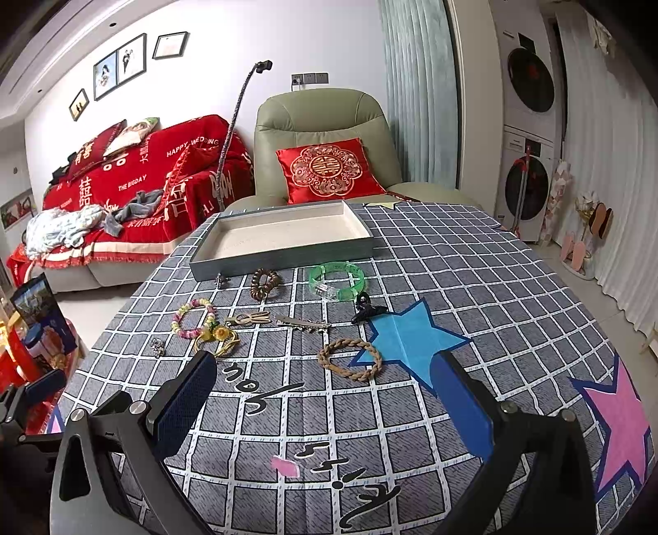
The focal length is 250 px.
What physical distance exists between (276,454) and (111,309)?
1692 millimetres

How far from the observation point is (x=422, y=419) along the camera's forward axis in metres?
0.18

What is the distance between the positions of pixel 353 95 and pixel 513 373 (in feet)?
4.90

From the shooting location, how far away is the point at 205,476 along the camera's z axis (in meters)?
0.14

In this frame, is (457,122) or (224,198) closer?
(457,122)

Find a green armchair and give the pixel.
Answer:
(325, 136)

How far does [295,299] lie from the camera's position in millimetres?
322

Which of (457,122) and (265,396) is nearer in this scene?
(265,396)

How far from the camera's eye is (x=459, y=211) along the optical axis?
0.57 meters

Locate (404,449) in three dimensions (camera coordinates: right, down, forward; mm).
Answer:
(64, 129, 156)

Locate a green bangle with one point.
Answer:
(337, 281)

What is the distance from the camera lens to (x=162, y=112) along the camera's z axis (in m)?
1.38

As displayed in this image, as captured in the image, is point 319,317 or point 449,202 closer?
point 319,317

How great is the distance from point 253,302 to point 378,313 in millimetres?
159

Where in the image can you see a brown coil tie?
(265, 283)

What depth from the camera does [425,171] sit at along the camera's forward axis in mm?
1167

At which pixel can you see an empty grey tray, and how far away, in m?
(284,260), 0.377 m

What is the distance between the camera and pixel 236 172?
53.31 inches

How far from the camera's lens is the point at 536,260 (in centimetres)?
35.9

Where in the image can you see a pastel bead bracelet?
[193,318]

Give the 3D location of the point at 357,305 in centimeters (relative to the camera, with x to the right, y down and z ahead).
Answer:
(4.0, 2.8, 28.4)

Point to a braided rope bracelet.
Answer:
(350, 359)

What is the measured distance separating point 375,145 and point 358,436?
4.395ft
